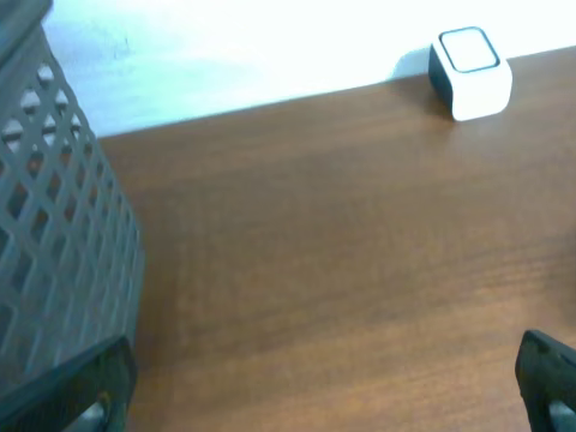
| the grey basket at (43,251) horizontal offset from tool tip | Left by 0.182 meters. |
| the grey basket forward distance from tips along the approach axis | 0.141 meters. |
